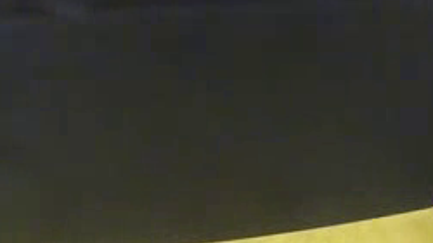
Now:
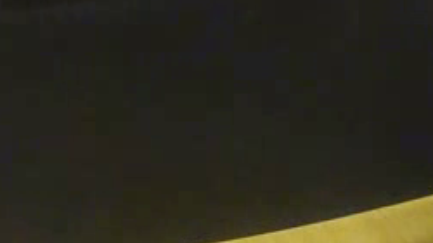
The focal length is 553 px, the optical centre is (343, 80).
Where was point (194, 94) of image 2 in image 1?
[267, 99]
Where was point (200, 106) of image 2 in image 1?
[271, 110]
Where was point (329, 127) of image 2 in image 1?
[387, 134]
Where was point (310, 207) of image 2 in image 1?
[361, 207]
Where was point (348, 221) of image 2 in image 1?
[394, 222]
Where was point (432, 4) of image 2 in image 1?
out of view
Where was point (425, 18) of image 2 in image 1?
out of view
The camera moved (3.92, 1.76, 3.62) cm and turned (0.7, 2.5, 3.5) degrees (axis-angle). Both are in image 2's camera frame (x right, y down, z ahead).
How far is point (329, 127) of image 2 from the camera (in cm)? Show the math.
In image 1: (387, 134)
Lens distortion: too large to triangulate
Depth ~ 55.0 cm
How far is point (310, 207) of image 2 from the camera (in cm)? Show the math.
In image 1: (361, 207)
Lens distortion: too large to triangulate
Depth ~ 59.1 cm
